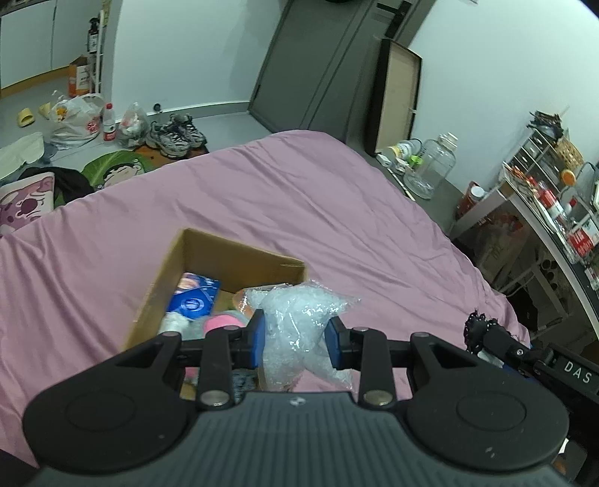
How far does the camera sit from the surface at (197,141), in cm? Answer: Approx. 118.5 cm.
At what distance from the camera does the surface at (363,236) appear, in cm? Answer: Approx. 54.0 cm.
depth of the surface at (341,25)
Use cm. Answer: Approx. 102.5 cm.
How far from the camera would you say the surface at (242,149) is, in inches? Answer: Approx. 22.9 in.
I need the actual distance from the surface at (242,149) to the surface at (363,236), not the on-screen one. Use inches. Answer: Approx. 12.6 in.
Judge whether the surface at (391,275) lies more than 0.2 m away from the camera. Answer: Yep.
